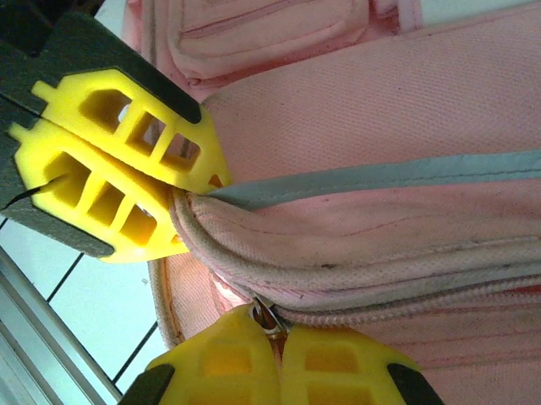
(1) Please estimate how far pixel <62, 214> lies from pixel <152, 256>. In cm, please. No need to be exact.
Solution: Roughly 3 cm
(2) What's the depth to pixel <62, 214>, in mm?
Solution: Roughly 90 mm
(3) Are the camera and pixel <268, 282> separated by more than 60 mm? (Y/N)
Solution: Y
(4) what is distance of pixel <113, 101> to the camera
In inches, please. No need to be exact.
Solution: Roughly 4 in
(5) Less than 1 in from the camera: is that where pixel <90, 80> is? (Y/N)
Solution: N
